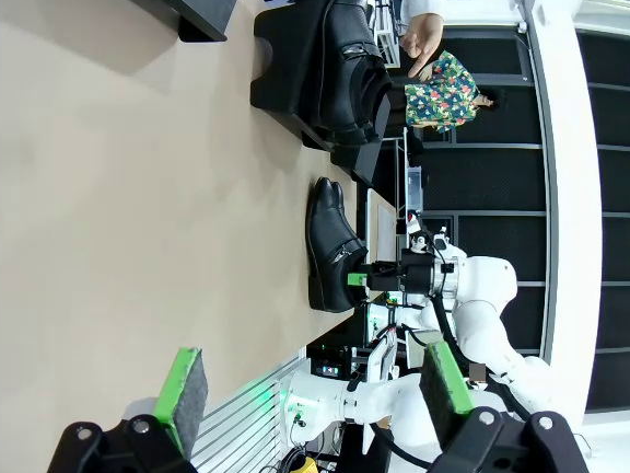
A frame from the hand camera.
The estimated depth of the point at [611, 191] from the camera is 145 inches.
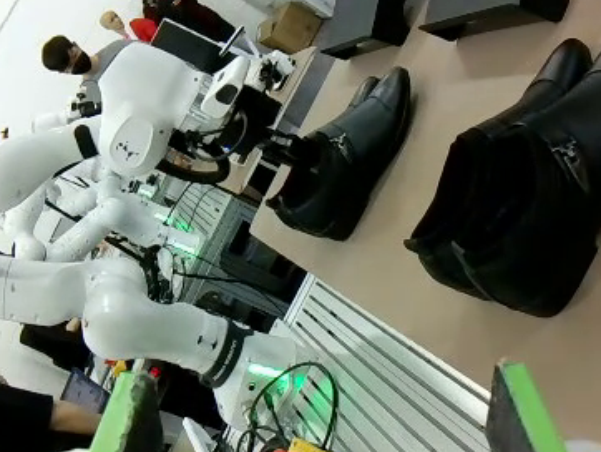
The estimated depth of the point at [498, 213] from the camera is 17 inches.
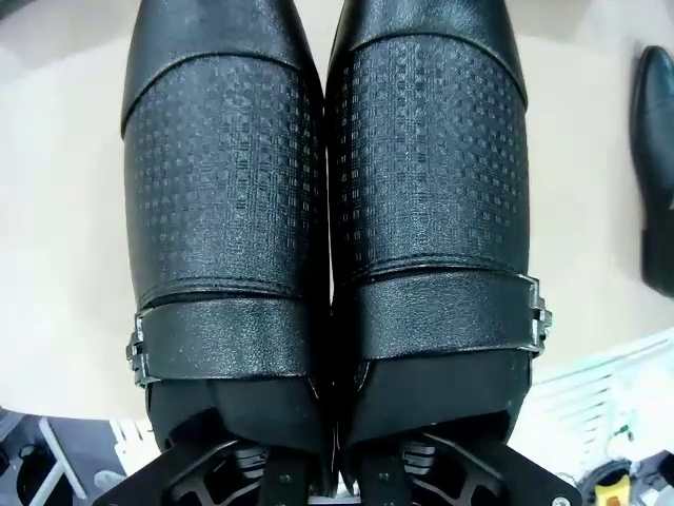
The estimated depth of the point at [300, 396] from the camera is 4 inches.
